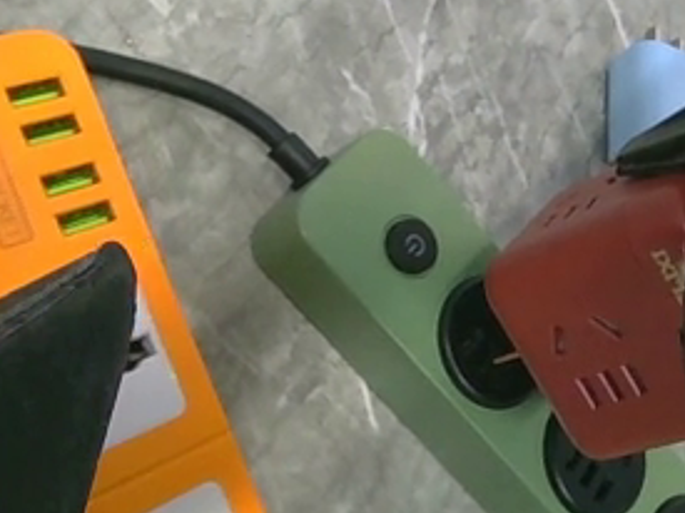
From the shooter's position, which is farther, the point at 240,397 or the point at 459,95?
the point at 459,95

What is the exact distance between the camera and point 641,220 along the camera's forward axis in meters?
0.200

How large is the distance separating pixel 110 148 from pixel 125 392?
2.21 inches

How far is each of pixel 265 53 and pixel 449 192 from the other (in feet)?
0.231

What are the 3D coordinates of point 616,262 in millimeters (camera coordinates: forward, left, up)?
(205, -59, -1)

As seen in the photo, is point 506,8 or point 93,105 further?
point 506,8

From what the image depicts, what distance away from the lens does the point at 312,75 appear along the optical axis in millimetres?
298

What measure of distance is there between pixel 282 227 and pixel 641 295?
3.83 inches

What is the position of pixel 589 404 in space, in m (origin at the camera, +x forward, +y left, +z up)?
(0.226, -0.058, -0.034)

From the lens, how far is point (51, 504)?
0.420 feet

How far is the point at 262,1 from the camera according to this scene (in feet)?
0.970

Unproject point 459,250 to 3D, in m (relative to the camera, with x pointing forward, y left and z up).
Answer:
(0.272, -0.033, 0.002)

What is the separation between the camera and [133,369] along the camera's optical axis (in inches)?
8.72

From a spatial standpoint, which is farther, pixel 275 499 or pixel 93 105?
pixel 275 499

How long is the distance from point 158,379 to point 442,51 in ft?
0.516

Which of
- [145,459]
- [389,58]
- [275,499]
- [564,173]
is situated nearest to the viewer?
[145,459]

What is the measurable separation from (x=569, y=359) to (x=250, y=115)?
0.356ft

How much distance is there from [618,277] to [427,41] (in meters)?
0.142

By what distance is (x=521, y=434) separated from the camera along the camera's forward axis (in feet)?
0.877

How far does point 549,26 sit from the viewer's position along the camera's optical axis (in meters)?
0.350

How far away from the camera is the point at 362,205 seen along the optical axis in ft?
0.857

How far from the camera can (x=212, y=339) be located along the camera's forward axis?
264 mm

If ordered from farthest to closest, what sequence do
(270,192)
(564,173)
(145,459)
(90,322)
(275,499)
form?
(564,173), (270,192), (275,499), (145,459), (90,322)
